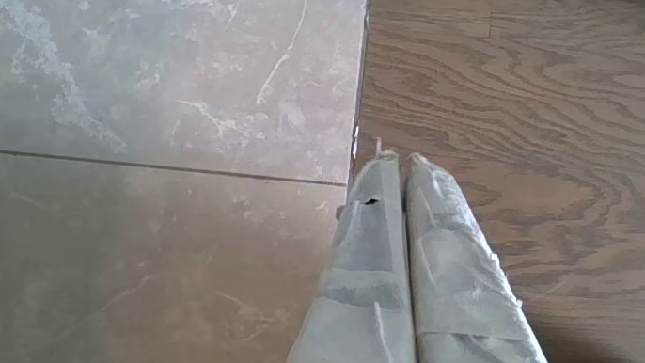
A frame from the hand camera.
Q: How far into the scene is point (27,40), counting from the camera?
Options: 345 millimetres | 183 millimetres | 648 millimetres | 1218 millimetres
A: 648 millimetres
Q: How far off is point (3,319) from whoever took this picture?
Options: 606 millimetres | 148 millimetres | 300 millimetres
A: 606 millimetres
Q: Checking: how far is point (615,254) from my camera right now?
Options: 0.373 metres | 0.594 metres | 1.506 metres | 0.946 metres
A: 0.594 metres
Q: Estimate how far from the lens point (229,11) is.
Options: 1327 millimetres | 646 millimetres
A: 646 millimetres
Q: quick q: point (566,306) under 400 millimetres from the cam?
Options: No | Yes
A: No
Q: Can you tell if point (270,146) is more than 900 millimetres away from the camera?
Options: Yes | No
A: No
